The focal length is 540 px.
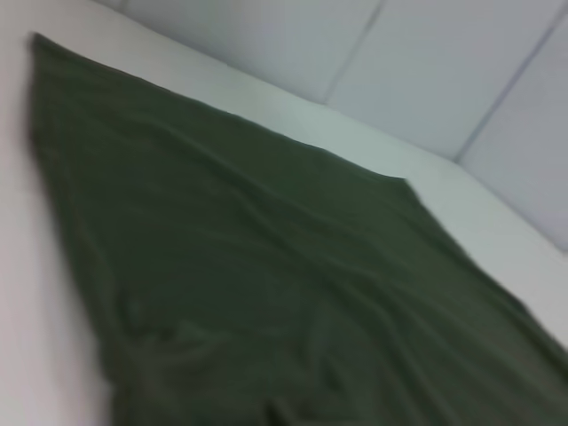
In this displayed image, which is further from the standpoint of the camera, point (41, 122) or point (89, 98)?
point (89, 98)

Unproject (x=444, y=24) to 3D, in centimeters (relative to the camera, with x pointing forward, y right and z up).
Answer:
(102.8, 31.3, 36.3)

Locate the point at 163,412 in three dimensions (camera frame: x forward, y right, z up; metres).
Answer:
(0.224, -0.047, -0.080)

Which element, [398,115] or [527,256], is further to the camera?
[398,115]

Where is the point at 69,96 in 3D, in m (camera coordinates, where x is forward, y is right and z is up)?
(0.471, -0.180, 0.104)

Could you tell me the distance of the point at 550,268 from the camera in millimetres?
838

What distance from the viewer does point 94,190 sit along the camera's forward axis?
361mm

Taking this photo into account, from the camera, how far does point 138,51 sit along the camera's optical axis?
0.707m

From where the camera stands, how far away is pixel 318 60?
3.213ft

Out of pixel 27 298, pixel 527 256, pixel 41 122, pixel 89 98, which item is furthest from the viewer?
pixel 527 256

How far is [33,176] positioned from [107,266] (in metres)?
0.095

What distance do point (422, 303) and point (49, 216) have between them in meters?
0.306

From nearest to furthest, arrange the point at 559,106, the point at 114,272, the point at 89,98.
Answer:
the point at 114,272, the point at 89,98, the point at 559,106

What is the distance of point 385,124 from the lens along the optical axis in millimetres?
1112

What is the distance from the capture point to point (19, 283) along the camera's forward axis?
0.259 meters

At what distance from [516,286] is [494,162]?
1.860 feet

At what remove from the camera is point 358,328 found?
37.8cm

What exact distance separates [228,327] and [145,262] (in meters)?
0.063

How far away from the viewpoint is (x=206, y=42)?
0.900 meters

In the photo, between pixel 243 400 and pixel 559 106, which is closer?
pixel 243 400

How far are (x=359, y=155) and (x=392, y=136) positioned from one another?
0.316 meters

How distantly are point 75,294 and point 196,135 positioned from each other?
0.300 meters

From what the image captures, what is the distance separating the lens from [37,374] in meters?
0.221
